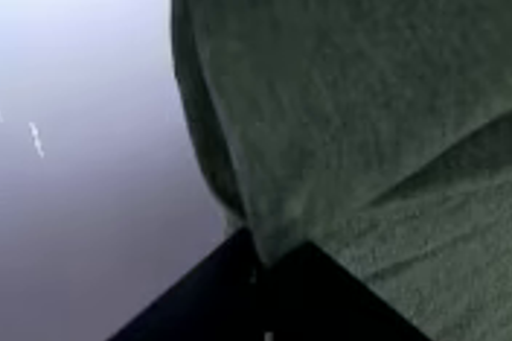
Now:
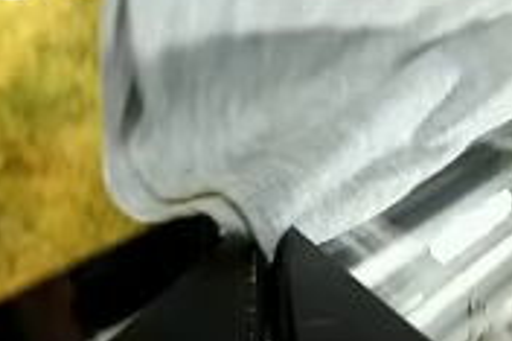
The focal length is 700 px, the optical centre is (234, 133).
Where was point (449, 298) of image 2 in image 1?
out of view
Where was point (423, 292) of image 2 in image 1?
out of view
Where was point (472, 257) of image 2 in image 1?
out of view
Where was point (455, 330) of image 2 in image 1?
out of view
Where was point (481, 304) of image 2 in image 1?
out of view
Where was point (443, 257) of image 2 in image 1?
out of view
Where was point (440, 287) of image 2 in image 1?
out of view
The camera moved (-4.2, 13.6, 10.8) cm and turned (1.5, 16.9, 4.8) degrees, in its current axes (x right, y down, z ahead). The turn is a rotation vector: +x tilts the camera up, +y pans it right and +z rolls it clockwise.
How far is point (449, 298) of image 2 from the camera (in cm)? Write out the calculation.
Same point in image 1: out of view, so can't triangulate
Depth by eye ≈ 44.0 cm
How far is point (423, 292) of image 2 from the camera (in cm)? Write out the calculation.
Same point in image 1: out of view, so can't triangulate
Depth by eye ≈ 41.8 cm
